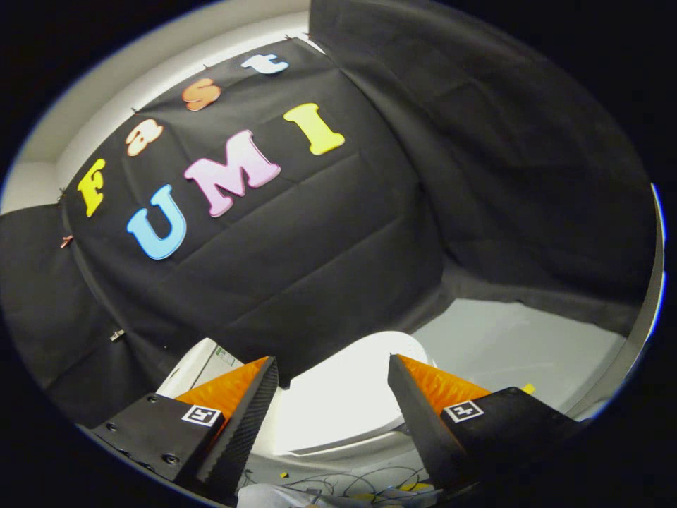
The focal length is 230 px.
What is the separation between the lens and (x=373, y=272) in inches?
38.75

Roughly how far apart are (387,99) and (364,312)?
114.2 cm

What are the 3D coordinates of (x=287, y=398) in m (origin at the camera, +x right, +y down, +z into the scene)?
(-0.134, 0.437, 0.485)

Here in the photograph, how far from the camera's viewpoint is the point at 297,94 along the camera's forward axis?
2.857 feet

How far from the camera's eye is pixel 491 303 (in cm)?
83.3

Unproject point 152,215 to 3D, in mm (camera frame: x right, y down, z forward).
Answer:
(-845, -214, 792)

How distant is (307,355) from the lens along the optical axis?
0.985 meters

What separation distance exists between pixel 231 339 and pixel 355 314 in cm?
57.9

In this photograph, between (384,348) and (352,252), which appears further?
(352,252)

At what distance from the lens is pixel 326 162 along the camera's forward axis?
2.951 feet

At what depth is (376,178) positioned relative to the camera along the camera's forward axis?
94.5 cm

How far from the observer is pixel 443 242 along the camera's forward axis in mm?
1064

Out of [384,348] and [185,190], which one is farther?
[185,190]

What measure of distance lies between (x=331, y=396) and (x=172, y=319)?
0.855 meters

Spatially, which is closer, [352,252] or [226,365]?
[226,365]

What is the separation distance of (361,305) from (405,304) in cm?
23.0

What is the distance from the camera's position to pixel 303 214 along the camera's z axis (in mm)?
896

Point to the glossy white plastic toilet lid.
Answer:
(338,402)
